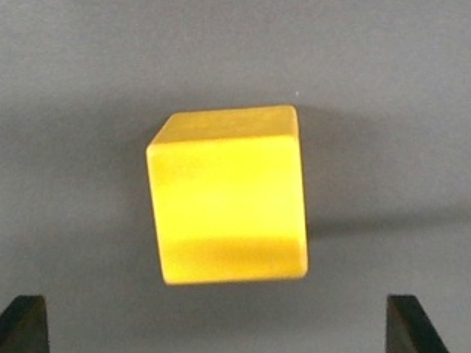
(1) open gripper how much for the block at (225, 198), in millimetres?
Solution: I'd estimate 48 mm.
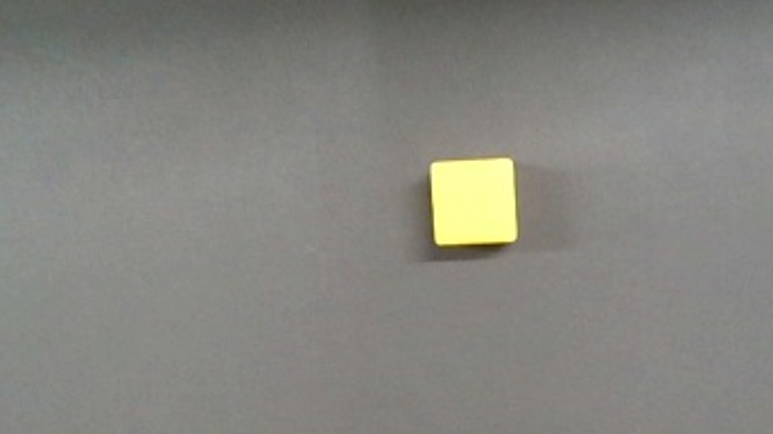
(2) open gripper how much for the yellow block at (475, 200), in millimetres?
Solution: I'd estimate 53 mm.
